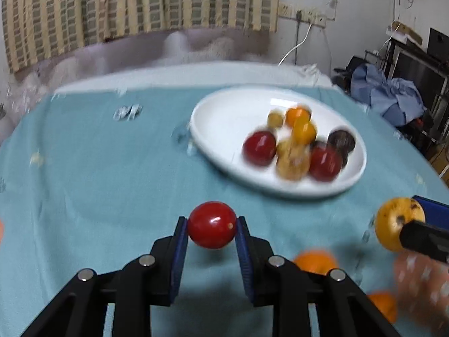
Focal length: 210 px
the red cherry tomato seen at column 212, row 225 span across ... 3 centimeters
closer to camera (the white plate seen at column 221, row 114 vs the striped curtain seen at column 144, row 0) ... the white plate
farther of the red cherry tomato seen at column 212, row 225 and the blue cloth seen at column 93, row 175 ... the blue cloth
